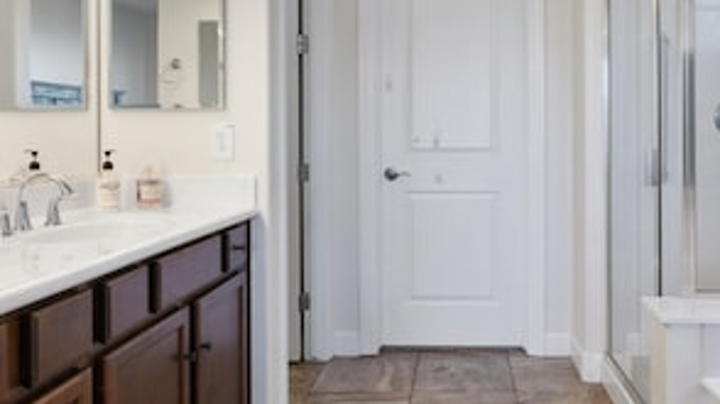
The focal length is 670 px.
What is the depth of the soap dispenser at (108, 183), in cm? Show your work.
Endpoints: (109, 149), (108, 210)
Actual span ≈ 19.2 cm
Apparent span = √((109 - 108)² + (210 - 149)²) = 61 px
Distance from the camera = focal length × actual span / apparent span = 670 × 19.2 / 61 = 210.9 cm
